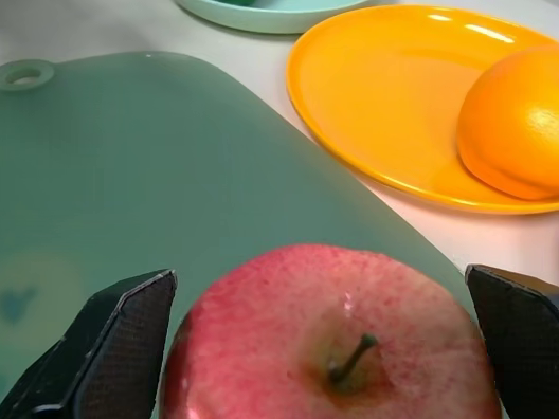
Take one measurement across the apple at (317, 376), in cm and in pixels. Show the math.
True span ≈ 6.4 cm
Opposite edges: (164, 376), (491, 376)
Span in the image = 491 − 164 = 327 px
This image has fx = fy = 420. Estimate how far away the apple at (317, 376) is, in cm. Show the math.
Distance from the camera = focal length × true span / span in the image = 420 × 6.4 / 327 = 8.2 cm
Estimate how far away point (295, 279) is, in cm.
9.3
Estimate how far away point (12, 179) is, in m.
0.20
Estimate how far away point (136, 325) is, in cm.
7.3
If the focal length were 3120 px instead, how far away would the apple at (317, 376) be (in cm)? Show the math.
Distance from the camera = focal length × true span / span in the image = 3120 × 6.4 / 327 = 61.1 cm
